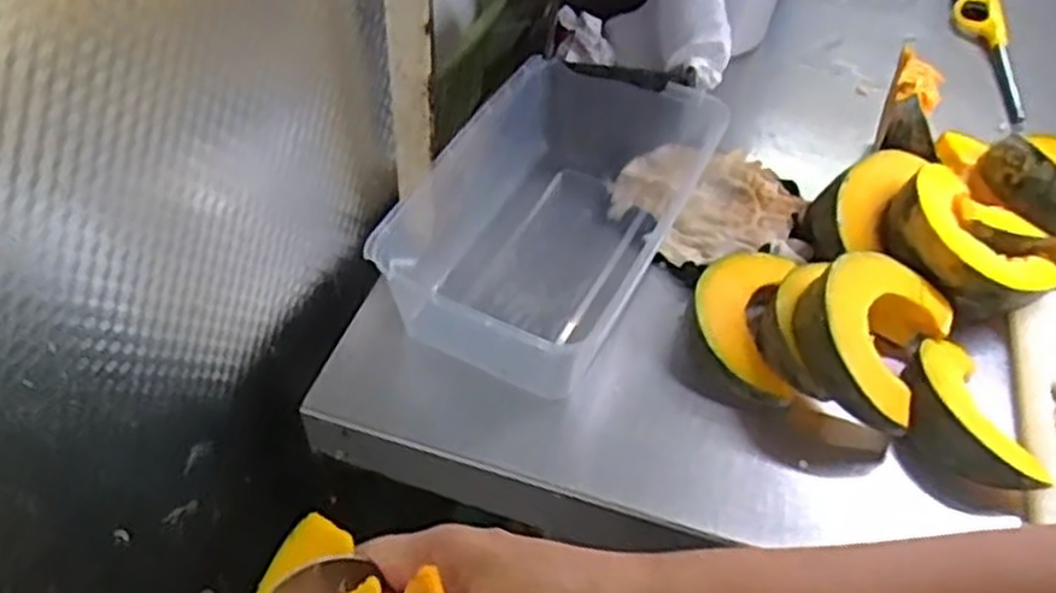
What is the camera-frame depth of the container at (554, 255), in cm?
62.8
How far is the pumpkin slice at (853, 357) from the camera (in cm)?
57.7
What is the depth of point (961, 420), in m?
0.534
